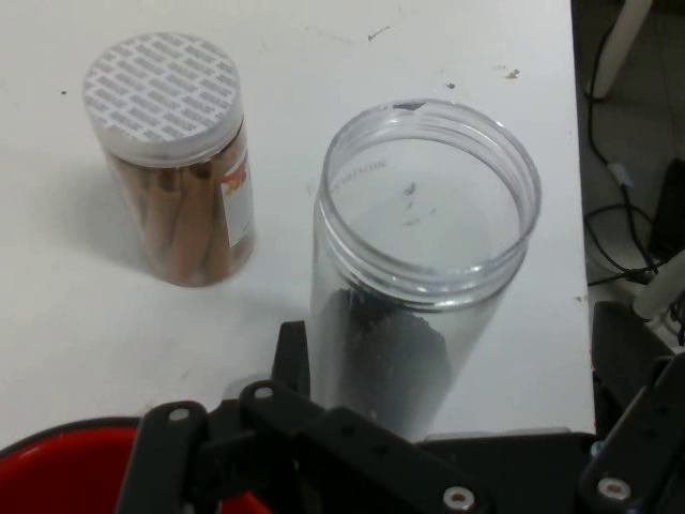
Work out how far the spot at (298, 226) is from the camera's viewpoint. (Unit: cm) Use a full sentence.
The spot at (298, 226) sits 37.9 cm from the camera.
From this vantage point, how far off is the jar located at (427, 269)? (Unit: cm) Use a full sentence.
The jar located at (427, 269) lies at roughly 16.6 cm from the camera.
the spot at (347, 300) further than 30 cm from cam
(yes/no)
No
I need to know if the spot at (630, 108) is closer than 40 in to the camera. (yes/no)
No
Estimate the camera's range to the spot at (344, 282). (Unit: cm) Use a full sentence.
From where the picture was taken, the spot at (344, 282) is about 18.8 cm away.
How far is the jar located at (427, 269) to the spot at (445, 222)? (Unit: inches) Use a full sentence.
The straight-line distance between the jar located at (427, 269) and the spot at (445, 222) is 0.8 in.
